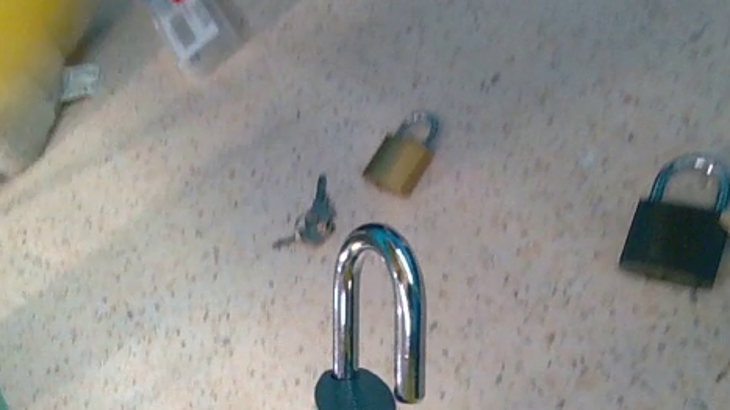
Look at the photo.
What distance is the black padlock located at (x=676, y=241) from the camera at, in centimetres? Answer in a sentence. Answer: Along the camera's viewing axis, the black padlock located at (x=676, y=241) is 21.5cm out.
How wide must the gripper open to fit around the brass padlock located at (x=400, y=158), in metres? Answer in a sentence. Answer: The true width of the brass padlock located at (x=400, y=158) is 0.025m.
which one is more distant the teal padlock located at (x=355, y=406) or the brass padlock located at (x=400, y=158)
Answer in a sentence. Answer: Between the teal padlock located at (x=355, y=406) and the brass padlock located at (x=400, y=158), the greater distance from the camera belongs to the brass padlock.
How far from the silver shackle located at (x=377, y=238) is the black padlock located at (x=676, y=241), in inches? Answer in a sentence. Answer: The distance from the black padlock located at (x=676, y=241) to the silver shackle located at (x=377, y=238) is 6.6in.
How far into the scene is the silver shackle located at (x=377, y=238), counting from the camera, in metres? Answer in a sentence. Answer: Relative to the camera, the silver shackle located at (x=377, y=238) sits at a depth of 0.089m.
